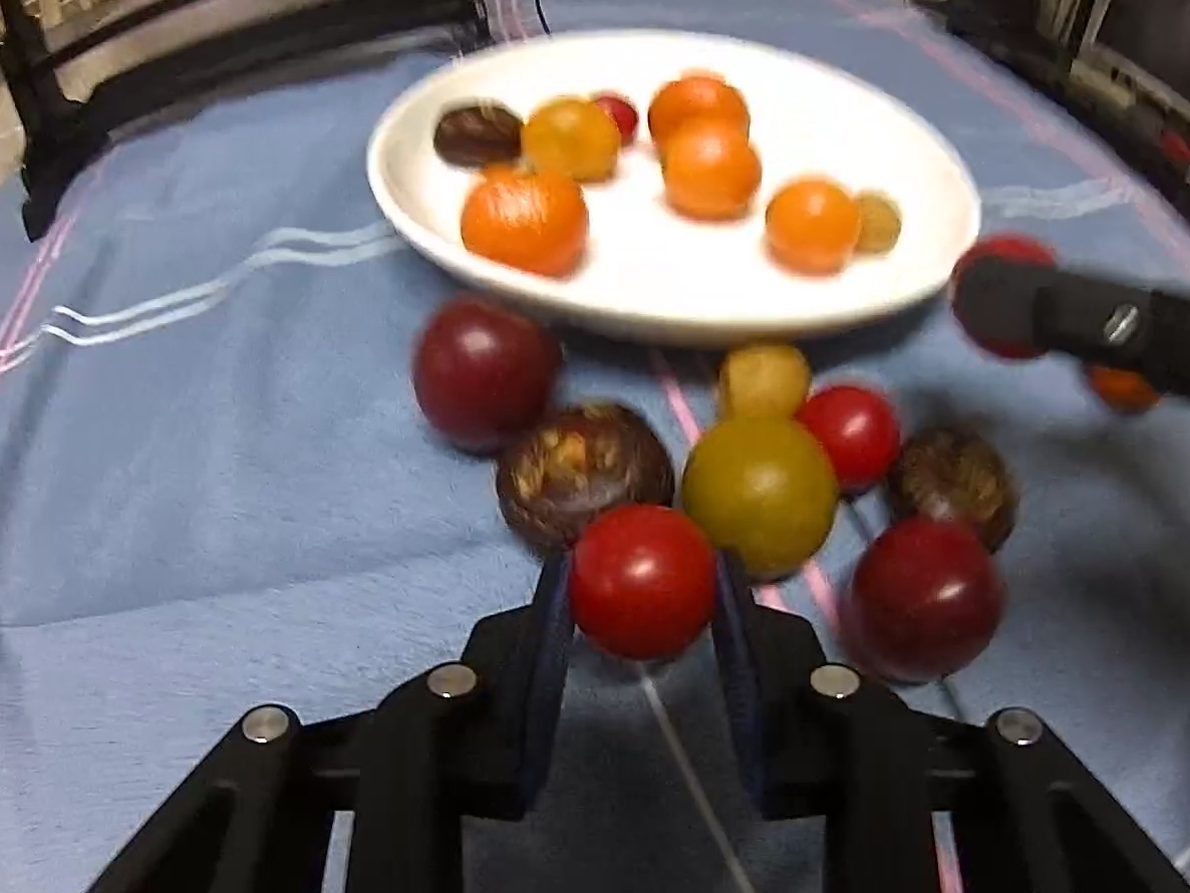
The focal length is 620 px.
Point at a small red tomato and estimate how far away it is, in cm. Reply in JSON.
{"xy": [643, 580], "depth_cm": 10.2}
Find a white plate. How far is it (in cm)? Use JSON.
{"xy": [850, 115], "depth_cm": 28.7}
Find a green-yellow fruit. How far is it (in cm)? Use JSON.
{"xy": [760, 494], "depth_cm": 13.1}
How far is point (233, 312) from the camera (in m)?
0.197
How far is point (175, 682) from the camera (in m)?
0.116
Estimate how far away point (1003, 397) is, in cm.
19.4
